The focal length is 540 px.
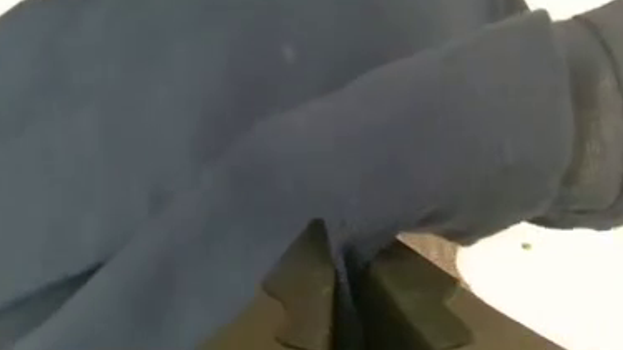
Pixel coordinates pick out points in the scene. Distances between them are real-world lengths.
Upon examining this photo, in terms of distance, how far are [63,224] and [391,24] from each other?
0.457ft

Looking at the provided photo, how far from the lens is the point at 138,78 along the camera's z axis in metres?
0.197

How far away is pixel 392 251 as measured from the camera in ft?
0.288

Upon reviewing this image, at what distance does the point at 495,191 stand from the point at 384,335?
0.037m

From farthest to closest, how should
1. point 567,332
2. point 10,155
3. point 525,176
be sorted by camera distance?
point 10,155
point 567,332
point 525,176

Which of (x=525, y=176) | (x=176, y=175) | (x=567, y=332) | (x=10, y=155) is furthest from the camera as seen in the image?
(x=10, y=155)

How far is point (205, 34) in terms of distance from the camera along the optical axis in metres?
0.190

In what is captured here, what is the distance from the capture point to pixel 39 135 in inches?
8.22

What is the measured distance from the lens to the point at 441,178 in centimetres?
9.9

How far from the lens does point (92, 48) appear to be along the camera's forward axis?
0.672 ft

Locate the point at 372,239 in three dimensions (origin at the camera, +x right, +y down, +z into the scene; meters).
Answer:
(0.010, 0.011, 0.092)

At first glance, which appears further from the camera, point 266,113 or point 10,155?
point 10,155

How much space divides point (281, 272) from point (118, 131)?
139mm

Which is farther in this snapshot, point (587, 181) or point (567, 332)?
point (567, 332)

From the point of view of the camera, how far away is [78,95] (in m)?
0.205

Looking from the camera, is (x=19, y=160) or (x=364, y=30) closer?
(x=364, y=30)

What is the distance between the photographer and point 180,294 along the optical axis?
16.8 centimetres

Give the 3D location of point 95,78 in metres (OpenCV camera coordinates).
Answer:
(-0.084, -0.037, 0.203)

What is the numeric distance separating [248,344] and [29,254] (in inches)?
6.96

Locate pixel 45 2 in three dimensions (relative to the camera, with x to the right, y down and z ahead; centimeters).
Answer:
(-11.0, -7.2, 21.3)

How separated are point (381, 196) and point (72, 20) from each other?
0.167 metres

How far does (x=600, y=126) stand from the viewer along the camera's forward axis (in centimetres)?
10.1
